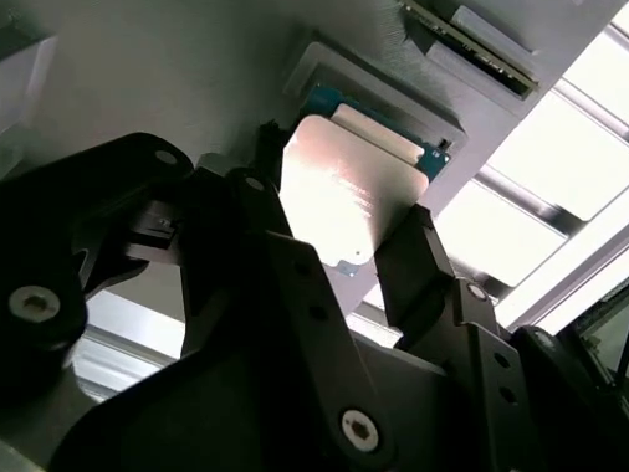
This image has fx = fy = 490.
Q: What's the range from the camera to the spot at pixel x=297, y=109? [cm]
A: 16 cm
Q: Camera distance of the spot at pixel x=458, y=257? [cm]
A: 21 cm
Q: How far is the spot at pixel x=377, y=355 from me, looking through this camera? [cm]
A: 9 cm
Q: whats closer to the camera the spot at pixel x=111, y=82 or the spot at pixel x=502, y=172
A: the spot at pixel x=111, y=82
